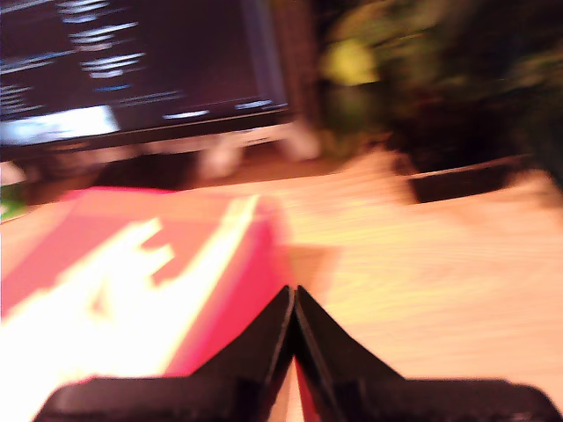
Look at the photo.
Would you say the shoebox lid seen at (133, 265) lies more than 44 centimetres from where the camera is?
No.
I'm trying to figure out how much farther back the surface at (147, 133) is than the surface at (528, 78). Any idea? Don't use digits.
Thirteen centimetres.
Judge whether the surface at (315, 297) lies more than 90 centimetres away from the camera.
No.
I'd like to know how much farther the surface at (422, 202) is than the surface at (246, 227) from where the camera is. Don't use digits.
Fourteen centimetres.
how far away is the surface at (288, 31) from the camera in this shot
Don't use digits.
Forty-one centimetres.
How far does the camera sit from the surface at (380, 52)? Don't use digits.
Thirty-seven centimetres.
